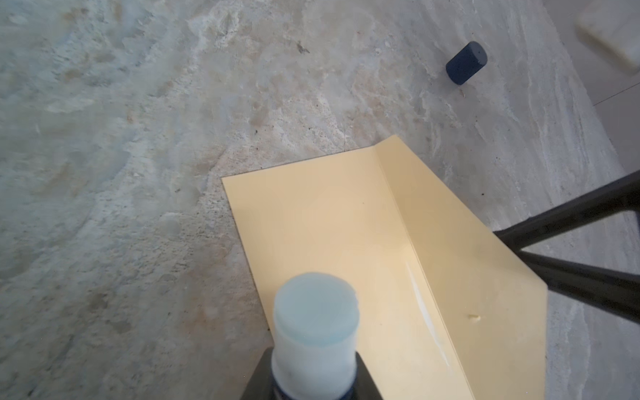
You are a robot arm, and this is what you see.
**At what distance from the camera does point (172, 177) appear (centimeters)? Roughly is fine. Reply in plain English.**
I'd estimate 12 centimeters.

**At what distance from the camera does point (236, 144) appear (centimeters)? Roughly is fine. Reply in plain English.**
I'd estimate 14 centimeters.

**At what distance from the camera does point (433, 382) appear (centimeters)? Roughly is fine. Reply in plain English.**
I'd estimate 14 centimeters.

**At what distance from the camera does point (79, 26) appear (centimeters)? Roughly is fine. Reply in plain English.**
I'd estimate 12 centimeters.

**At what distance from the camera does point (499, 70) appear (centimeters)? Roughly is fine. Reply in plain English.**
I'd estimate 32 centimeters.

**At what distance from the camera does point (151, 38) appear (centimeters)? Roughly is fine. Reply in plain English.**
I'd estimate 14 centimeters.

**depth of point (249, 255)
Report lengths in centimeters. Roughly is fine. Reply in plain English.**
It's 12 centimeters away.

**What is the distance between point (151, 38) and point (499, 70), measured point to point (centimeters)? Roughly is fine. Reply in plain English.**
I'd say 36 centimeters.

